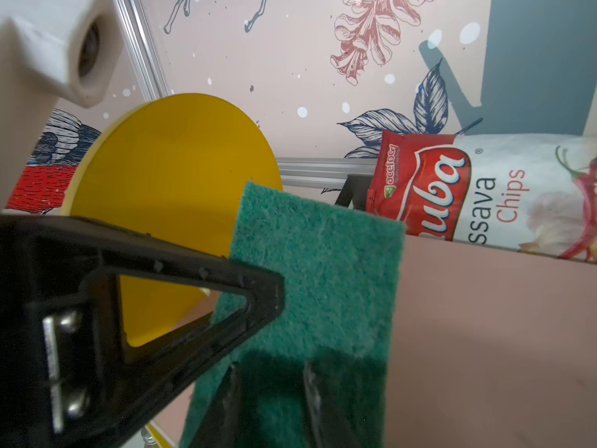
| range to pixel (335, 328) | 10.0 centimeters. |
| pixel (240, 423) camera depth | 9.4 centimeters. |
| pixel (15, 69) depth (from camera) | 6.5 centimeters. |
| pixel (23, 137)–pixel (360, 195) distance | 31.5 centimeters. |
